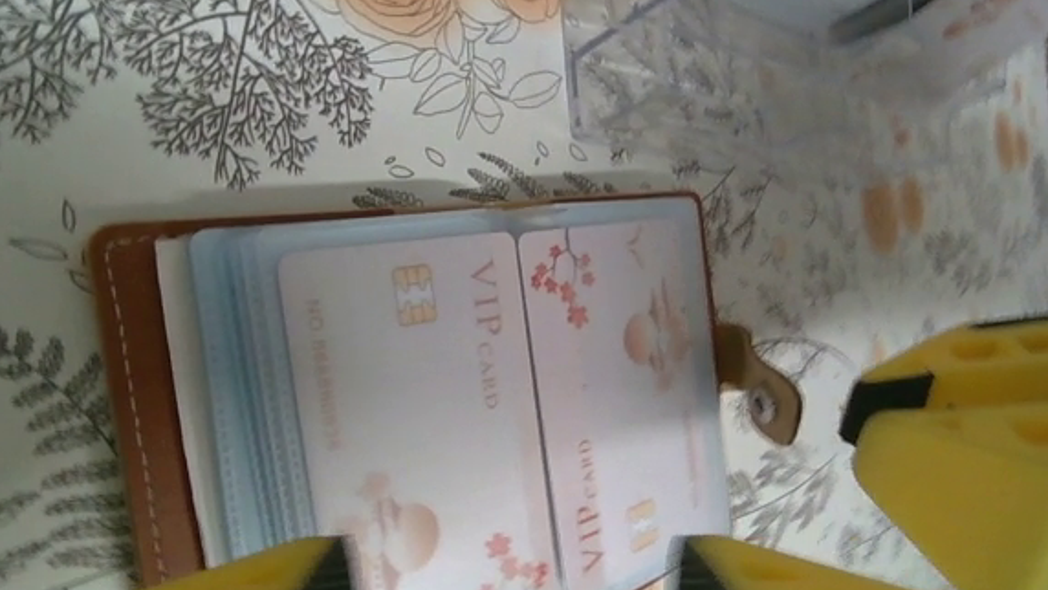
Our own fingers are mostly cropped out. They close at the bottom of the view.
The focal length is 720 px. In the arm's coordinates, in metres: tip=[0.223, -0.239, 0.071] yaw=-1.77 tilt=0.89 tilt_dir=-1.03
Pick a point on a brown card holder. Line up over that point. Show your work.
Brown card holder: at (121, 251)
Where the gripper would land: (336, 518)
Gap right in the image ≈ -0.036 m
Gap up in the image ≈ 0.047 m
Image right, in the arm's axes = (cos(yaw), sin(yaw)) = (cos(-1.77), sin(-1.77)) = (-0.198, -0.980)
Image up, in the arm's axes = (-sin(yaw), cos(yaw)) = (0.980, -0.198)
Move = gap right * image right + gap up * image up = -0.036 * (-0.198, -0.980) + 0.047 * (0.980, -0.198) = (0.053, 0.026) m
Target = tip + move = (0.223, -0.239) + (0.053, 0.026) = (0.276, -0.213) m
Length of the move = sqrt(0.053^2 + 0.026^2) = 0.059 m
Lined up already (within 0.02 m)? 0.059 >= 0.02, so no
